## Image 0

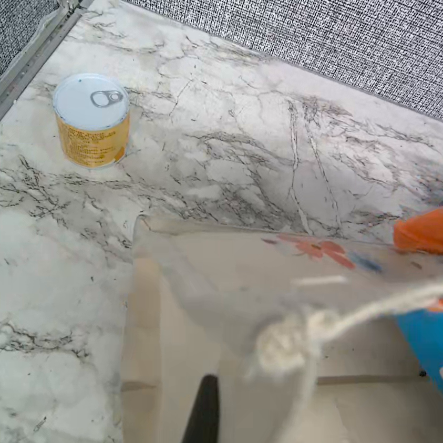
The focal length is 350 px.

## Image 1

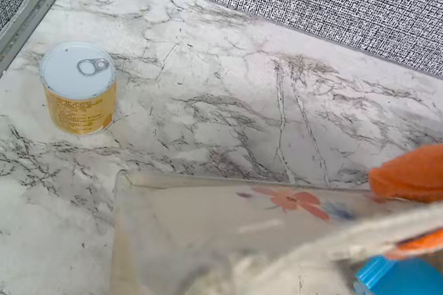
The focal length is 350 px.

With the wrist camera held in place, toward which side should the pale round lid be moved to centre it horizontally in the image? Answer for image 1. Right
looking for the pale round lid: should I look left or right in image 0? Left
